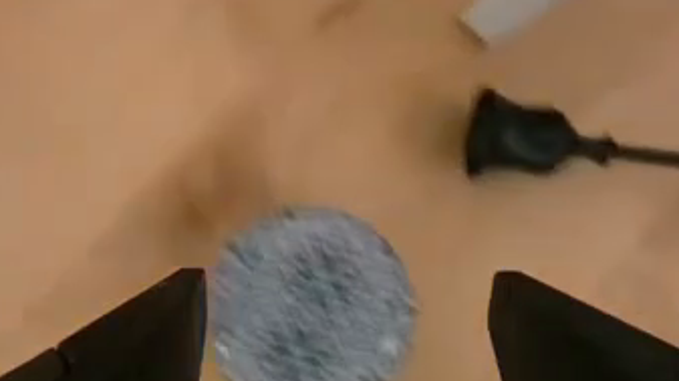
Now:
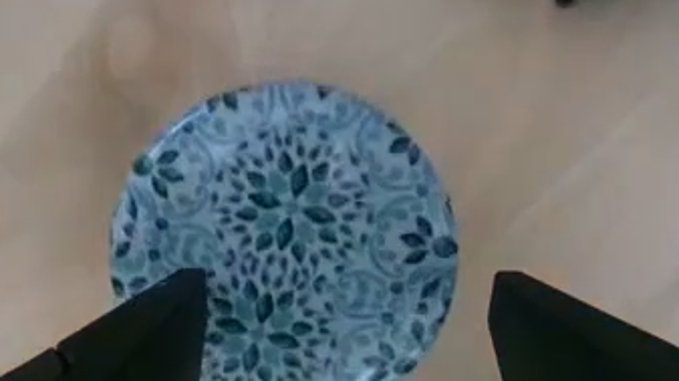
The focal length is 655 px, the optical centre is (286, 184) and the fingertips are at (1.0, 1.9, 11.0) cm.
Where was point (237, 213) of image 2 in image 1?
[290, 281]
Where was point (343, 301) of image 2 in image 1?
[350, 339]
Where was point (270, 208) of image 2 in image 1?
[310, 279]
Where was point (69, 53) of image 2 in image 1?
[158, 175]
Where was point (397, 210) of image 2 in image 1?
[383, 285]
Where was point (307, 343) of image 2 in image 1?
[326, 364]
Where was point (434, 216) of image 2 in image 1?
[403, 291]
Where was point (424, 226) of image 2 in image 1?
[398, 296]
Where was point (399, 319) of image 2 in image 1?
[381, 353]
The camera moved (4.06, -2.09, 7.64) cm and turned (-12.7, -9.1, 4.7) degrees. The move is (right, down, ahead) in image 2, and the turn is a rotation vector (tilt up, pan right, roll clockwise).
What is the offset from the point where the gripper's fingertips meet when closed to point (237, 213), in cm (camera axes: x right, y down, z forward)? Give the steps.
In image 1: (290, 281)
Lens distortion: small
With the camera's turn undone = (290, 281) rotated by (12.7, 9.1, -4.7) degrees = (397, 130)
Disparity in x = 397 - 237 = 160 px
Pixels from centre = 397 - 286 = 111 px
Depth = (focal length * move right - pixels from centre * move ahead) / disparity = (655 * 4.06 - 111 * 7.64) / 160 = (2659.3 - 848.04) / 160 = 1811.26 / 160 = 11.3 cm
Right of the camera = (x - centre x) * depth / focal length = (237 - 286) * 11.3 / 655 = -0.8 cm
Down from the camera = (y - centre y) * depth / focal length = (213 - 184) * 11.3 / 655 = 0.5 cm
From the fingertips = (right, down, depth) - fingertips = (-0.8, 0.5, 11.3) - (1.0, 1.9, 11.0) = (-1.8, -1.4, 0.3) cm
Between the fingers? maybe
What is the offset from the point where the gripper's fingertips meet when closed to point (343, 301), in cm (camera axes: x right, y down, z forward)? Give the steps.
In image 1: (350, 339)
Lens distortion: small
With the camera's turn undone = (350, 339) rotated by (12.7, 9.1, -4.7) degrees = (461, 183)
Disparity in x = 461 - 343 = 118 px
Pixels from centre = 461 - 286 = 175 px
Depth = (focal length * move right - pixels from centre * move ahead) / disparity = (655 * 4.06 - 175 * 7.64) / 118 = (2659.3 - 1337) / 118 = 1322.3 / 118 = 11.2 cm
Right of the camera = (x - centre x) * depth / focal length = (343 - 286) * 11.2 / 655 = 1.0 cm
Down from the camera = (y - centre y) * depth / focal length = (301 - 184) * 11.2 / 655 = 2.0 cm
From the fingertips = (right, down, depth) - fingertips = (1.0, 2.0, 11.2) - (1.0, 1.9, 11.0) = (0.0, 0.1, 0.2) cm
Between the fingers? yes
